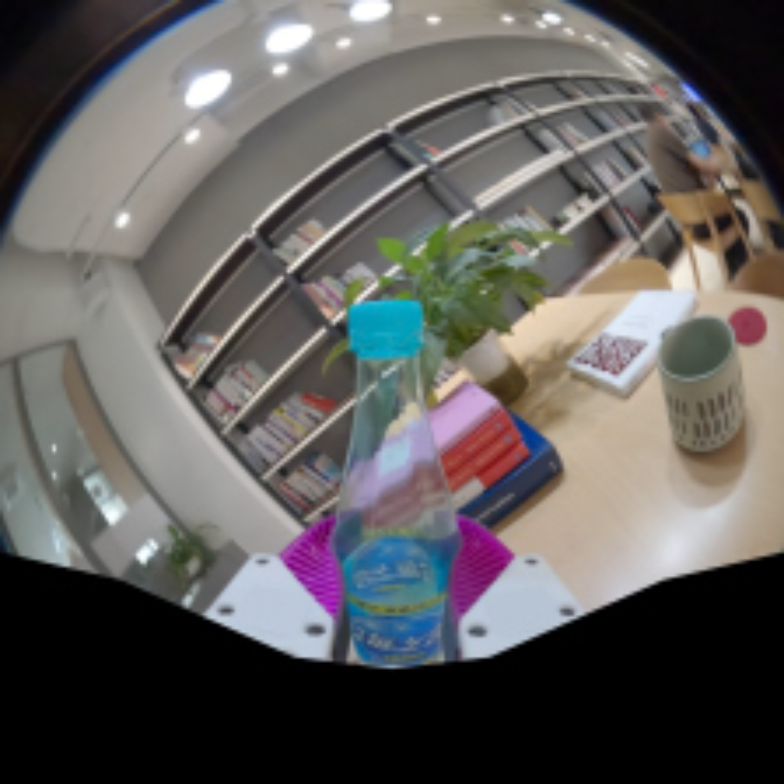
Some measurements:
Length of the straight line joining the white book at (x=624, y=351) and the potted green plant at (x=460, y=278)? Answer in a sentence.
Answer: Taking depth into account, the white book at (x=624, y=351) and the potted green plant at (x=460, y=278) are 26.5 cm apart.
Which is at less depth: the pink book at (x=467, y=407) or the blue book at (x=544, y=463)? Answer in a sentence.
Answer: Measured from the camera, the closer of the pink book at (x=467, y=407) and the blue book at (x=544, y=463) is the blue book.
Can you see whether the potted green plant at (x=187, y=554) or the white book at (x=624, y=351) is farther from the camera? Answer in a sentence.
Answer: Of the potted green plant at (x=187, y=554) and the white book at (x=624, y=351), the one with the larger depth is the potted green plant.
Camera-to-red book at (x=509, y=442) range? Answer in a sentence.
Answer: From the lens, the red book at (x=509, y=442) is about 30.3 cm away.
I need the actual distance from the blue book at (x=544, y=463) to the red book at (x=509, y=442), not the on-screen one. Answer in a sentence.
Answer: Taking depth into account, the blue book at (x=544, y=463) and the red book at (x=509, y=442) are 4.7 cm apart.
